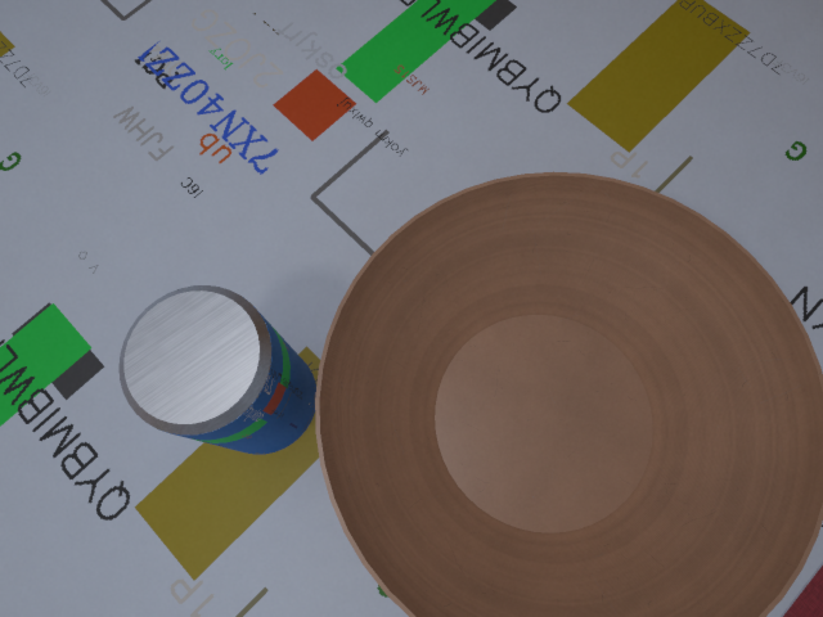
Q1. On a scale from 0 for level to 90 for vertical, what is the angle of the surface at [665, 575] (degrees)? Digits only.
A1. 50

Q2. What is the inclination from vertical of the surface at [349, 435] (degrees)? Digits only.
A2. 34

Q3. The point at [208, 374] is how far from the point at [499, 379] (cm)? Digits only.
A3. 17.8

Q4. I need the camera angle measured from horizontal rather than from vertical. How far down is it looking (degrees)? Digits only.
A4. 73

